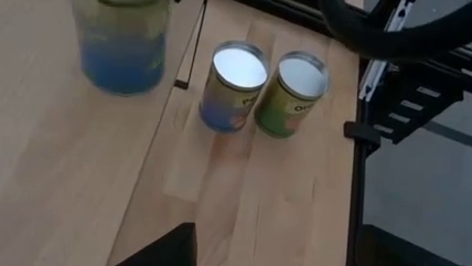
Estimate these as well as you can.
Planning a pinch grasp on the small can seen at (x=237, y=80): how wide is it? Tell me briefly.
Somewhere near 6.1 cm.
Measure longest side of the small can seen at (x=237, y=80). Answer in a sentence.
It measures roughly 11.4 cm.
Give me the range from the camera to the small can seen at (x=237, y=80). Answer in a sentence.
The depth is 39.7 cm.
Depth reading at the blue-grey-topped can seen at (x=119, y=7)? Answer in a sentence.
Its depth is about 21.9 cm.
